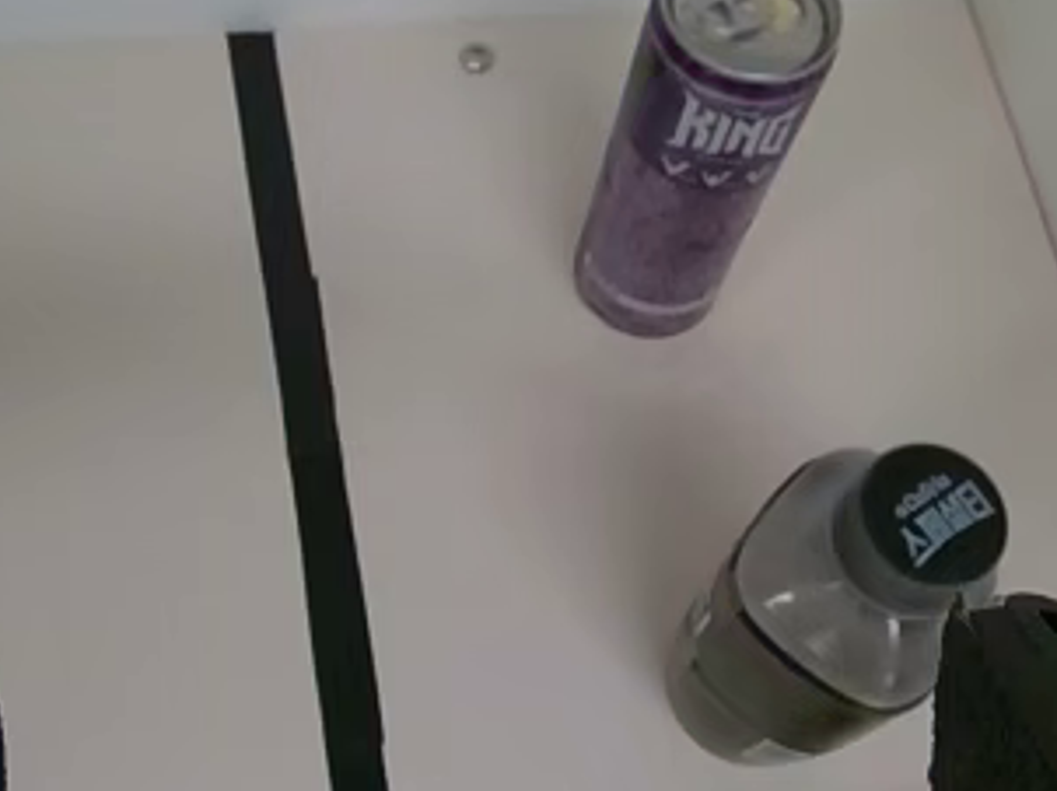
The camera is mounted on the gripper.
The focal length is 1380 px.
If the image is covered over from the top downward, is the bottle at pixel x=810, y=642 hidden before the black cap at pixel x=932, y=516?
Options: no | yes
no
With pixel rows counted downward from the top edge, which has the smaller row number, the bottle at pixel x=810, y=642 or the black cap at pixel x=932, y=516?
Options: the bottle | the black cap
the black cap
